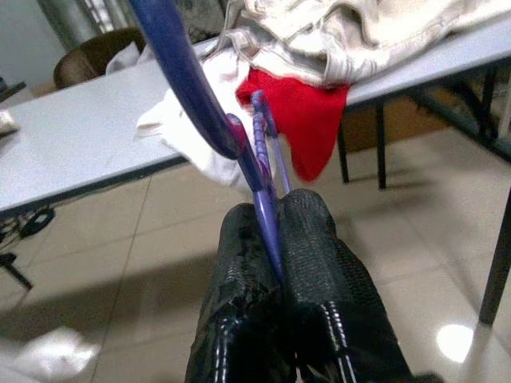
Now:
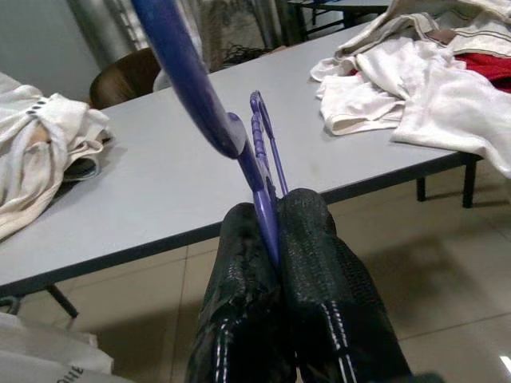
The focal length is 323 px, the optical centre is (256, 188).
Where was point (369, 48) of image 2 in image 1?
[213, 55]
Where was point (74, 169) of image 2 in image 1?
out of view
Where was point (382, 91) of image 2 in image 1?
hidden
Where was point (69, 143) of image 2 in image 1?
out of view
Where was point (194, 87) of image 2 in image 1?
on the gripper
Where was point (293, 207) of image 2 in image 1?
on the gripper
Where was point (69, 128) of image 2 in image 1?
out of view
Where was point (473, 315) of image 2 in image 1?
hidden
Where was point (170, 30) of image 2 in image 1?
on the gripper
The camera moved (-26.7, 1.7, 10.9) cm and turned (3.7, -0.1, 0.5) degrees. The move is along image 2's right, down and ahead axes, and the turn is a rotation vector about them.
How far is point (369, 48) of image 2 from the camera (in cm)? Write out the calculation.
Match in image 1: (213, 55)
Lens distortion: small
Without the rotation = (213, 55) rotated by (-3.7, 0.1, -0.5) degrees = (214, 79)
Parallax in x = 214 - 369 = -155 px
Pixels from centre = 214 - 256 = -42 px
Depth = (focal length * move right - pixels from centre * move ahead) / parallax = (323 * (-26.7) - (-42) * 10.9) / (-155) = (-8624.1 - (-457.8)) / (-155) = -8166.3 / (-155) = 52.7 cm
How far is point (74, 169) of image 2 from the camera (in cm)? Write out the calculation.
Match in image 1: out of view, so can't triangulate
Estimated depth ~ 46.8 cm
